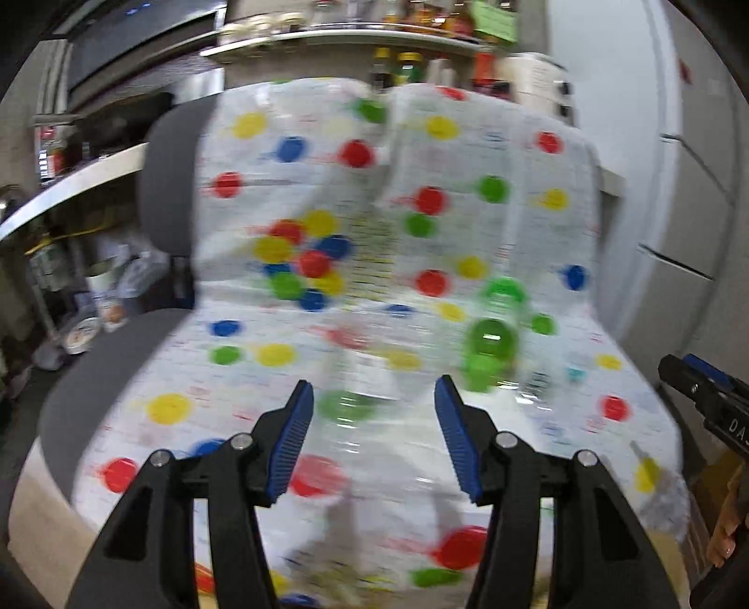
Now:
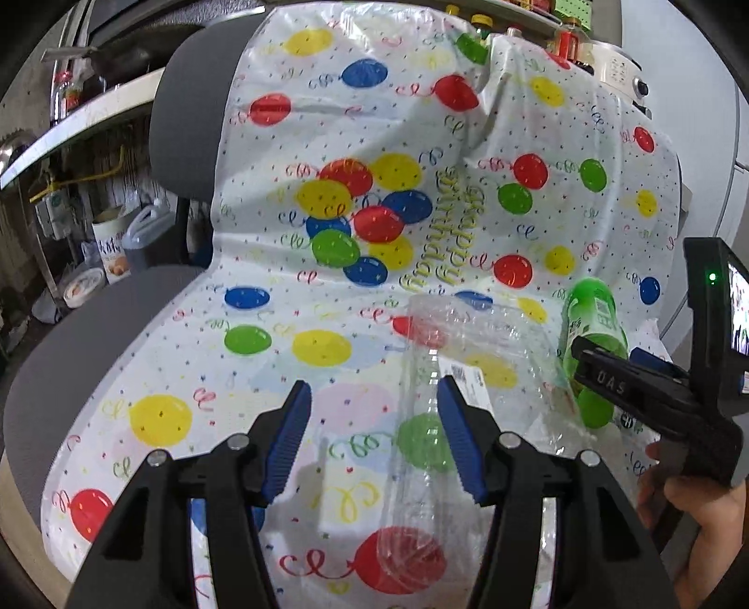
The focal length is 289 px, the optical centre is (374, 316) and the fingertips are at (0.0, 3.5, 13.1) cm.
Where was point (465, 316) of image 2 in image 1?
[386, 324]
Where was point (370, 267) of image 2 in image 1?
[314, 296]
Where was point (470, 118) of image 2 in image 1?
[371, 171]
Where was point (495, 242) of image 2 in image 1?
[412, 263]
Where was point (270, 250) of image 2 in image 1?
[240, 291]
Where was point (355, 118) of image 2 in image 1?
[287, 187]
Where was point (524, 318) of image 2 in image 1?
[440, 320]
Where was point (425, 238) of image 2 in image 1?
[352, 269]
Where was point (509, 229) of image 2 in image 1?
[421, 251]
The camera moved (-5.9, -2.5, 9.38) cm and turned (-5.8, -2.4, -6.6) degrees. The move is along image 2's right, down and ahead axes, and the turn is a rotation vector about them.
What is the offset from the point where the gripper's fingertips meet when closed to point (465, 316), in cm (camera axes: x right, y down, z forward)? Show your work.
In image 1: (386, 324)
Lens distortion: small
With the camera's turn undone = (386, 324) rotated by (5.8, 2.4, 6.6) degrees = (399, 297)
Parallax in x = 399 - 465 = -66 px
Pixels from centre = 399 - 374 = 25 px
Depth = (focal length * move right - pixels from centre * move ahead) / parallax = (289 * (-5.9) - 25 * 9.38) / (-66) = (-1705.1 - 234.5) / (-66) = -1939.6 / (-66) = 29.4 cm
Right of the camera: about 9.6 cm
Down from the camera: about 0.1 cm
From the fingertips = (right, down, depth) - fingertips = (9.6, 0.1, 29.4) - (0.0, 3.5, 13.1) = (9.6, -3.4, 16.3) cm
Would the fingertips close on that exact spot? no
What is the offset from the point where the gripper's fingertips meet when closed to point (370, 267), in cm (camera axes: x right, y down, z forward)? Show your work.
In image 1: (314, 296)
Lens distortion: small
With the camera's turn undone = (314, 296) rotated by (5.8, 2.4, 6.6) degrees = (330, 260)
Parallax in x = 330 - 370 = -40 px
Pixels from centre = 330 - 374 = -44 px
Depth = (focal length * move right - pixels from centre * move ahead) / parallax = (289 * (-5.9) - (-44) * 9.38) / (-40) = (-1705.1 - (-412.72)) / (-40) = -1292.38 / (-40) = 32.3 cm
Right of the camera = (x - centre x) * depth / focal length = (370 - 374) * 32.3 / 289 = -0.4 cm
Down from the camera = (y - centre y) * depth / focal length = (267 - 316) * 32.3 / 289 = -5.5 cm
From the fingertips = (right, down, depth) - fingertips = (-0.4, -5.5, 32.3) - (0.0, 3.5, 13.1) = (-0.4, -9.0, 19.2) cm
Would the fingertips close on that exact spot? no
